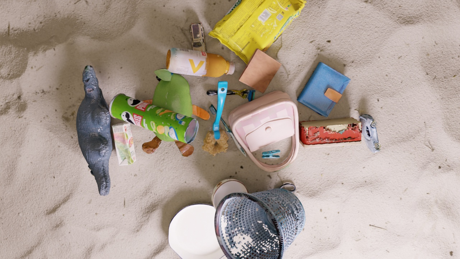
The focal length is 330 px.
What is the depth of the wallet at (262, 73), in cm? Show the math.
Edge pixels: (269, 56), (250, 87)
Real size across the view ~ 10.2 cm
Apparent size = sqrt((269 - 250)**2 + (87 - 56)**2) = 36 px
Depth = focal length * real size / apparent size = 330 * 10.2 / 36 = 93.5 cm
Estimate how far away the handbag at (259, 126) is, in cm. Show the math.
Edge pixels: (254, 99), (287, 165)
Real size across the view ~ 21.9 cm
Apparent size = sqrt((287 - 254)**2 + (165 - 99)**2) = 74 px
Depth = focal length * real size / apparent size = 330 * 21.9 / 74 = 97.7 cm
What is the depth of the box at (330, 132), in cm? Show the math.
Edge pixels: (299, 135), (361, 130)
Real size across the view ~ 18.0 cm
Apparent size = sqrt((361 - 299)**2 + (135 - 130)**2) = 62 px
Depth = focal length * real size / apparent size = 330 * 18.0 / 62 = 95.8 cm
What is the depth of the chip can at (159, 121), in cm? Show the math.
Edge pixels: (110, 104), (196, 134)
Real size across the view ~ 24.4 cm
Apparent size = sqrt((196 - 110)**2 + (134 - 104)**2) = 91 px
Depth = focal length * real size / apparent size = 330 * 24.4 / 91 = 88.5 cm
